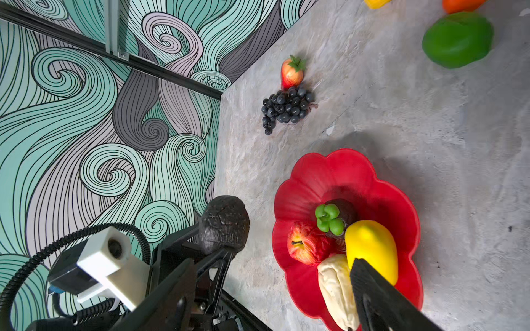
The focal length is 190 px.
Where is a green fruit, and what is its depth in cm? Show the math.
Position in the image: (459, 38)
Edge pixels: (448, 15), (468, 63)
Size in pixels = sqrt((468 - 448)^2 + (63 - 15)^2) = 52 px
Real size: about 5.7 cm
Depth = focal length * real size / size in pixels = 190 * 5.7 / 52 = 20.8 cm
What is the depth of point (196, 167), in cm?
79.4
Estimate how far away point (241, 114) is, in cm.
66.3
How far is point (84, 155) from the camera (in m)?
0.576
